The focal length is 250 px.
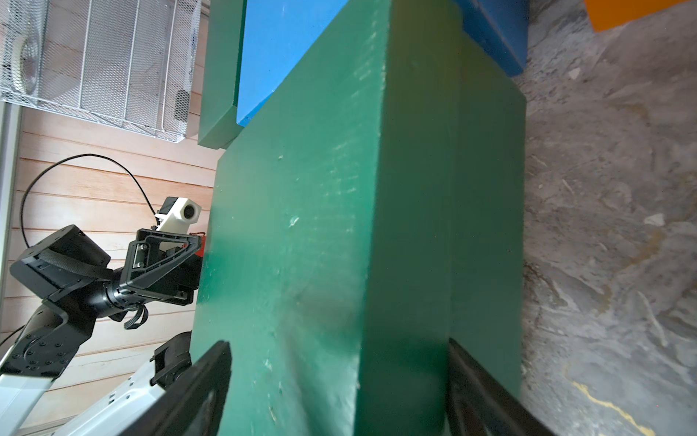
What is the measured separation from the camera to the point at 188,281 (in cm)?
32.8

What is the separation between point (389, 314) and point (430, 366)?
2.5 centimetres

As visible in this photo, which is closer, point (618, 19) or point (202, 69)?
point (618, 19)

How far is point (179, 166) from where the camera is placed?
64.0 cm

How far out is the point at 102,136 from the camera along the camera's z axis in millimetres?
536

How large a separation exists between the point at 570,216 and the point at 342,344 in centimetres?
15.9

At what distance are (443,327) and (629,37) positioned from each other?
181 mm

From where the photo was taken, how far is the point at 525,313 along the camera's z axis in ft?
0.547

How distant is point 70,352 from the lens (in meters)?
0.290

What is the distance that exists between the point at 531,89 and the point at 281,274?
0.196 meters

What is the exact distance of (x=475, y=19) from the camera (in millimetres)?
134

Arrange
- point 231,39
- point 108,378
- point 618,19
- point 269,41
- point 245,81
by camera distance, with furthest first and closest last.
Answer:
point 108,378 → point 231,39 → point 245,81 → point 269,41 → point 618,19

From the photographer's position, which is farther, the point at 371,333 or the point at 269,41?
the point at 269,41

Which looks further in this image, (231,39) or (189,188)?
(189,188)

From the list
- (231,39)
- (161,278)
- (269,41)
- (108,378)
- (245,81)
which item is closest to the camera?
(269,41)

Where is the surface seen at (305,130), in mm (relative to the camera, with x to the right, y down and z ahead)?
(-20, -38, 113)

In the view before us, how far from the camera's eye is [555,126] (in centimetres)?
16.1

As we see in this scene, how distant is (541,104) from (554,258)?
0.092m

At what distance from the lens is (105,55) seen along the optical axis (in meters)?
0.504

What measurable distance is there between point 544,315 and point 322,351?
0.498 ft

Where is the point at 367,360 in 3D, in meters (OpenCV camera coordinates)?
(0.005, 0.037, 0.070)

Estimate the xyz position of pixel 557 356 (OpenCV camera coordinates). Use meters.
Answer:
(0.124, 0.077, 0.154)

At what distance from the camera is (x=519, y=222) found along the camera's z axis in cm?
14.2
